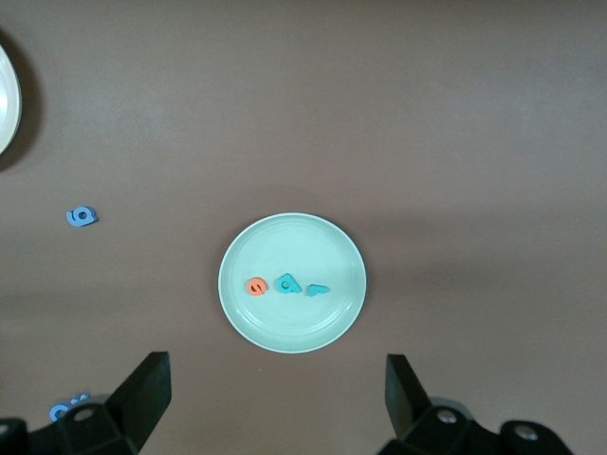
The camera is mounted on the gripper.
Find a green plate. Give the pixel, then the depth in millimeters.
[285, 327], 524mm

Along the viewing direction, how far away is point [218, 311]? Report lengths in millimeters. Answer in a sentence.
The depth of point [218, 311] is 523mm.

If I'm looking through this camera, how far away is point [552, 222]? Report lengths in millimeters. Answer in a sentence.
Point [552, 222] has a depth from the camera of 518mm.

